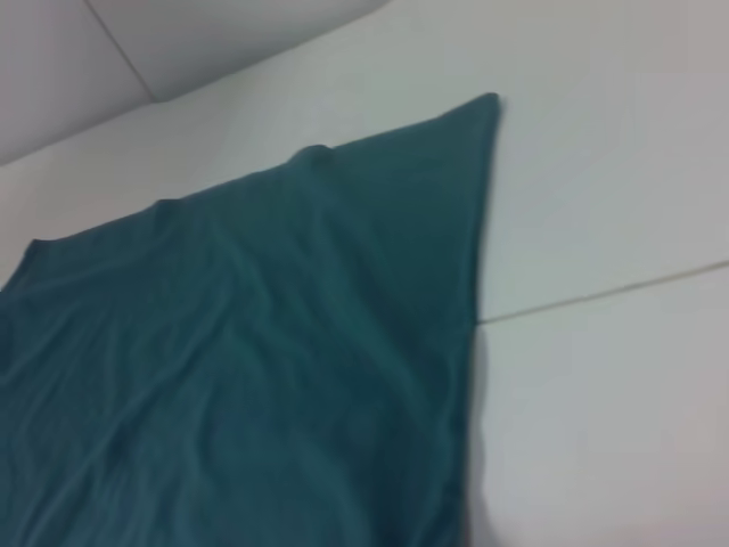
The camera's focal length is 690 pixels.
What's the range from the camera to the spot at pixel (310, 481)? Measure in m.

0.361 m

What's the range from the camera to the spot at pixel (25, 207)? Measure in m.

0.909 m

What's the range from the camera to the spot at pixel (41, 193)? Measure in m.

0.924 m

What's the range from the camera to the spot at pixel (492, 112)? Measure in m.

0.562 m

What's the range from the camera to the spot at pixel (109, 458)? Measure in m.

0.447 m

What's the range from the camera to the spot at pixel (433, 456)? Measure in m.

0.339 m

